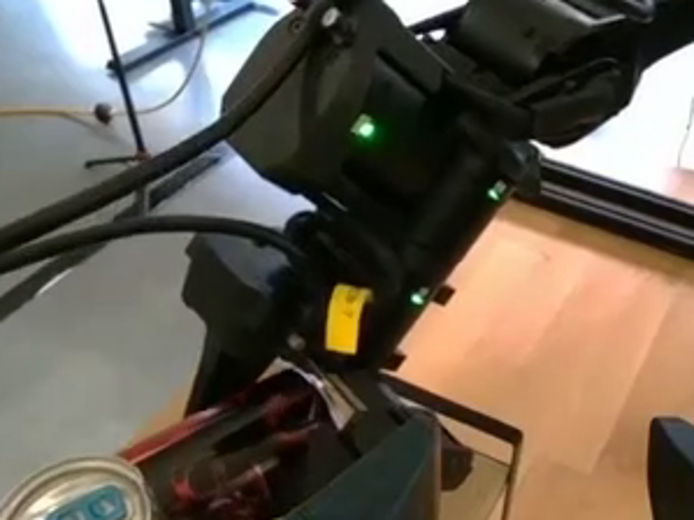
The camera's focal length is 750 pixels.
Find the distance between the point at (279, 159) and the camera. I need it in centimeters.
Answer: 29.2cm.
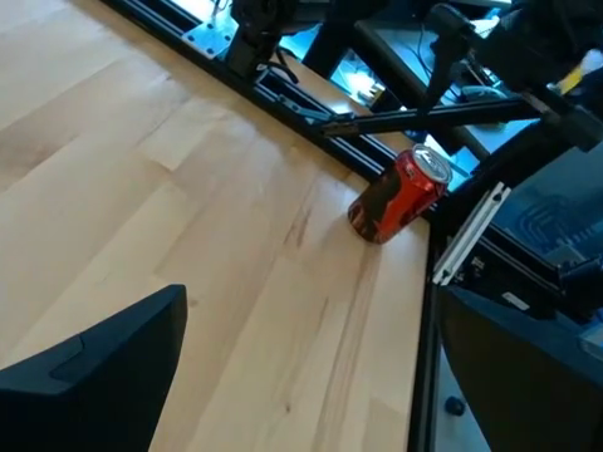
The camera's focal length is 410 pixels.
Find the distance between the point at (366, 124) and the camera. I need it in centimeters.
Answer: 54.5cm.
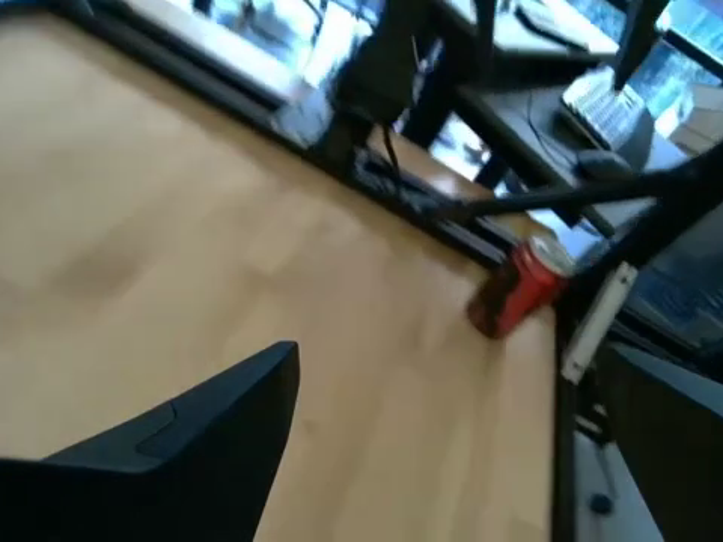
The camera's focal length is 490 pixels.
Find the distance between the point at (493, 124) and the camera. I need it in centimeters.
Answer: 79.1cm.
